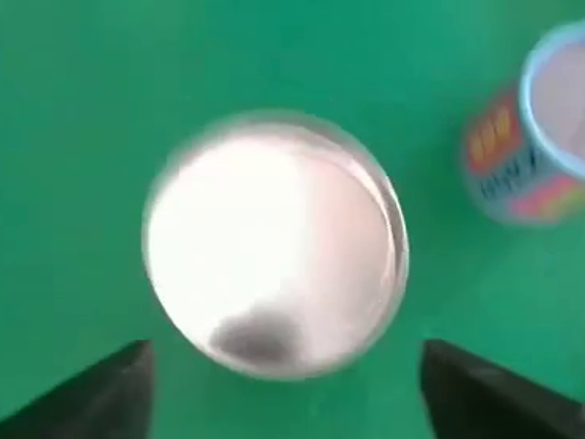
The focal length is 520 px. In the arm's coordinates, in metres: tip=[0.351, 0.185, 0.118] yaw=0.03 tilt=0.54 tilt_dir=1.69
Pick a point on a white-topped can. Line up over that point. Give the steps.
White-topped can: pixel (275, 244)
Going straight down, the gripper lands at: (302, 373)
Gap right in the image ≈ -0.006 m
Gap up in the image ≈ 0.035 m
Image right, in the arm's axes = (cos(yaw), sin(yaw)) = (cos(0.03), sin(0.03)) = (1.000, 0.030)
Image up, in the arm's axes = (-sin(yaw), cos(yaw)) = (-0.030, 1.000)
Move = gap right × image right + gap up × image up = -0.006 × (1.000, 0.030) + 0.035 × (-0.030, 1.000) = (-0.007, 0.035) m
Goal = tip + move = (0.351, 0.185) + (-0.007, 0.035) = (0.344, 0.220) m
Distance to move = √((-0.007)² + 0.035²) = 0.036 m
Lined up before moving (within 0.02 m)? 0.036 ≥ 0.02, so no
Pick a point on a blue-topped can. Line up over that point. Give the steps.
Blue-topped can: pixel (584, 107)
Going straight down, the gripper lands at: (302, 373)
Gap right in the image ≈ 0.110 m
Gap up in the image ≈ 0.100 m
Image right, in the arm's axes = (cos(yaw), sin(yaw)) = (cos(0.03), sin(0.03)) = (1.000, 0.030)
Image up, in the arm's axes = (-sin(yaw), cos(yaw)) = (-0.030, 1.000)
Move = gap right × image right + gap up × image up = 0.110 × (1.000, 0.030) + 0.100 × (-0.030, 1.000) = (0.107, 0.103) m
Goal = tip + move = (0.351, 0.185) + (0.107, 0.103) = (0.458, 0.288) m
Distance to move = √(0.107² + 0.103²) = 0.149 m
Lined up before moving (within 0.02 m)? 0.149 ≥ 0.02, so no
